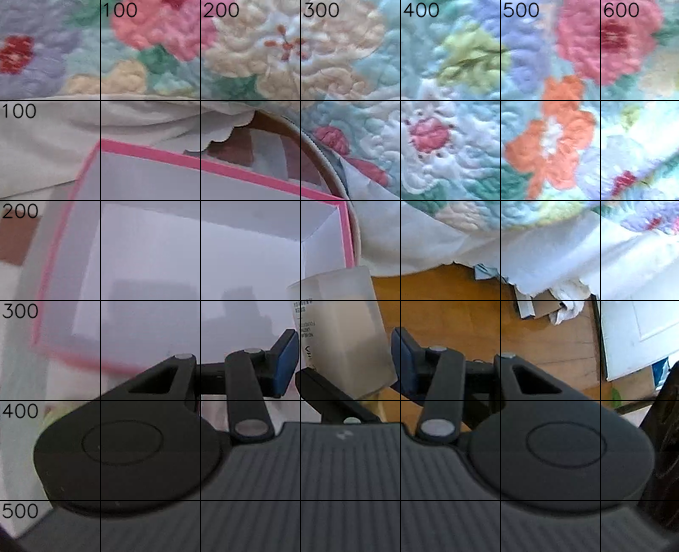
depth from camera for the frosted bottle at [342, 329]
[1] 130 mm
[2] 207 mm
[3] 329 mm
1
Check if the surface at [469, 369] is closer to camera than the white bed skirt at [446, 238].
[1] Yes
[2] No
1
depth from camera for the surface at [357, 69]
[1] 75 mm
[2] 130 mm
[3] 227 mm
3
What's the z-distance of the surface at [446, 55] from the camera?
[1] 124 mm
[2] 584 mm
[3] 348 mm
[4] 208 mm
4
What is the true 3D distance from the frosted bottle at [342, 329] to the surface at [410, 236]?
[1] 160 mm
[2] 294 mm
2
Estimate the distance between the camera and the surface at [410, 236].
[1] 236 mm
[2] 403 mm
2
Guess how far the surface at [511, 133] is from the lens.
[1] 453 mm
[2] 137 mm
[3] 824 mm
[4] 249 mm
4
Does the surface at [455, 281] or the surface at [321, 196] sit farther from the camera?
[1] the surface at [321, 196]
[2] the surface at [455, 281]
2
